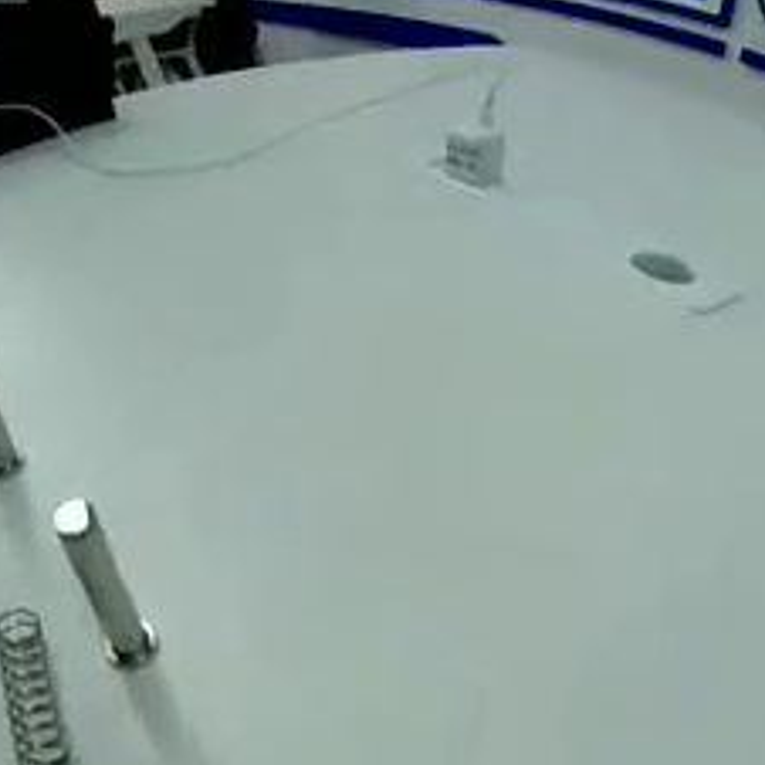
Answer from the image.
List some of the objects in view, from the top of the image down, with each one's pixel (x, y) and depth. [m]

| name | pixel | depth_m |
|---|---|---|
| white power adapter | [472, 154] | 0.467 |
| metal pin | [130, 641] | 0.187 |

